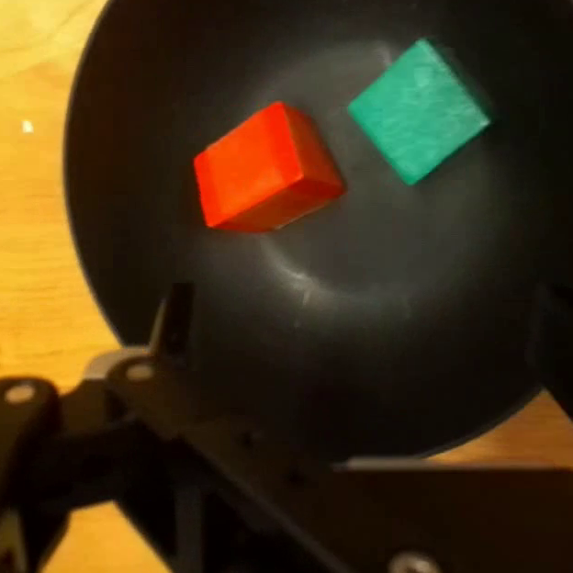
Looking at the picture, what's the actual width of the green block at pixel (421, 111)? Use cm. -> 3.4 cm.
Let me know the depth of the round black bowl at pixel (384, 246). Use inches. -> 10.0 in.
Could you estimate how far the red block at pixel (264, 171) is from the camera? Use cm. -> 22.8 cm.
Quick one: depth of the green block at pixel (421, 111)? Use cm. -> 22.1 cm.
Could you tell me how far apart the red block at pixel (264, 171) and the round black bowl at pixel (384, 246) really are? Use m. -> 0.058 m.
